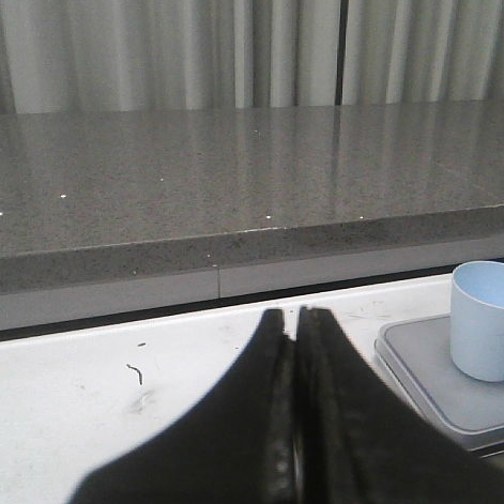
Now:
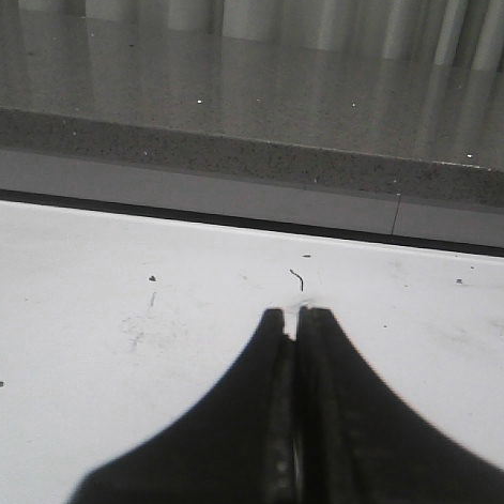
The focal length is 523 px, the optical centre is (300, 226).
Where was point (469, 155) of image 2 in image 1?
[268, 217]
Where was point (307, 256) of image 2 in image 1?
[142, 344]
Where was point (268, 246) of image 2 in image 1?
[101, 345]
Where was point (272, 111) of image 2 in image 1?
[79, 208]
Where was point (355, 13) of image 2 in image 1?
[151, 71]
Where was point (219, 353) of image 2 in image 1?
[68, 478]
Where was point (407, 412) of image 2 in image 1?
on the gripper
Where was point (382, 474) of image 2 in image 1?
on the gripper
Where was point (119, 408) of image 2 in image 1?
out of view
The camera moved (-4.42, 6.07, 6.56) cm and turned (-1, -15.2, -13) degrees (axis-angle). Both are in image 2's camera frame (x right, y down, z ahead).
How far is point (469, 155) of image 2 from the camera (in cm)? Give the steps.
Match in image 1: (268, 217)
Lens distortion: small
With the camera's turn undone = (268, 217) rotated by (1, 15.2, 13) degrees = (411, 216)
Disparity in y = 216 - 155 = 61 px
Pixels from centre = 216 - 226 = -10 px
Depth = (focal length × move down - pixels from centre × move ahead) / disparity = (523 × 6.07 - (-10) × 6.56) / 61 = (3174.61 - (-65.6)) / 61 = 3240.21 / 61 = 53.1 cm
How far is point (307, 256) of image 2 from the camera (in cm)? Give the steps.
Match in image 1: (142, 344)
Lens distortion: small
With the camera's turn undone = (142, 344) rotated by (1, 15.2, 13) degrees = (264, 308)
Disparity in y = 308 - 256 = 52 px
Pixels from centre = 308 - 226 = 82 px
Depth = (focal length × move down - pixels from centre × move ahead) / disparity = (523 × 6.07 - 82 × 6.56) / 52 = (3174.61 - 537.92) / 52 = 2636.69 / 52 = 50.7 cm
